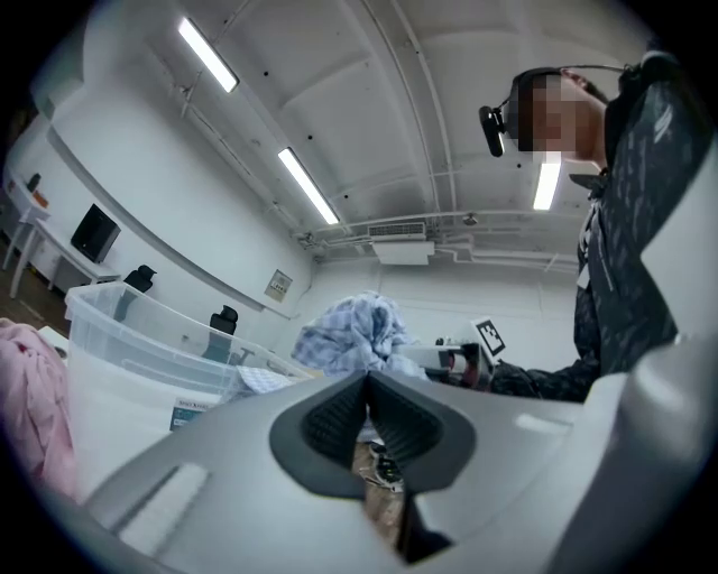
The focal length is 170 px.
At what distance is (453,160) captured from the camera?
1690 millimetres

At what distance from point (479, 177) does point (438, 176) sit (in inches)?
22.12

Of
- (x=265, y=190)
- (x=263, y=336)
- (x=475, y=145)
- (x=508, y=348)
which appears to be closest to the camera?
(x=475, y=145)

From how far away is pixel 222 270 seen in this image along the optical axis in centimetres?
229.6

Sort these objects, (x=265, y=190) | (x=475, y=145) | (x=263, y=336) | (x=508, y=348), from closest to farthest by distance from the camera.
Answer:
(x=475, y=145), (x=508, y=348), (x=265, y=190), (x=263, y=336)

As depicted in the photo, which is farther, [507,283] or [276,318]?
[276,318]

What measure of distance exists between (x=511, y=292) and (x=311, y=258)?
13.323 ft

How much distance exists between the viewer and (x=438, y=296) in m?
2.59

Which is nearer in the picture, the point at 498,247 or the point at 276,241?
the point at 498,247

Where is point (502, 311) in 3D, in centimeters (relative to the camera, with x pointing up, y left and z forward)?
(-37.1, -205.7, 208.1)

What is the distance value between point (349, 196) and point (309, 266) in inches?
76.20

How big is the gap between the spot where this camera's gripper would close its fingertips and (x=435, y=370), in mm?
114

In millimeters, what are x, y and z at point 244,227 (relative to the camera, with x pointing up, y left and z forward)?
(1042, 2089, 2530)

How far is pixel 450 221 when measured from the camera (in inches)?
96.97

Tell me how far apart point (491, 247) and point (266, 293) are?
13.018ft

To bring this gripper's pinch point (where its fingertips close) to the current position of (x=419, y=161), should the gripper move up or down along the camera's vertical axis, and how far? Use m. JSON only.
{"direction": "up", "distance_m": 1.578}

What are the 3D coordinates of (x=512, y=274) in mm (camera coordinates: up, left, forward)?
(198, -2455, 2255)

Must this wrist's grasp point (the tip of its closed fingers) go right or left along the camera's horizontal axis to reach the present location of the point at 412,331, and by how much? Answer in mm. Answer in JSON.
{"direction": "right", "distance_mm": 742}

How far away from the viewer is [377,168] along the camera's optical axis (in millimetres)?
2097

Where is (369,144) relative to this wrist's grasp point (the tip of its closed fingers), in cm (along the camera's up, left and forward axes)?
(188.0, -7.8, 168.4)

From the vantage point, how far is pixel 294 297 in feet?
11.78

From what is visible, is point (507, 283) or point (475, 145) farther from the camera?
point (507, 283)

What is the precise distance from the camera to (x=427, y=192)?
2.11 m

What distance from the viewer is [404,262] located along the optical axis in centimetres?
282.8

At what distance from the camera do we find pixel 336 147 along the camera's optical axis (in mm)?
1924

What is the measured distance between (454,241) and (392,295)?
1342 mm

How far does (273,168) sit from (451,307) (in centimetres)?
366.0
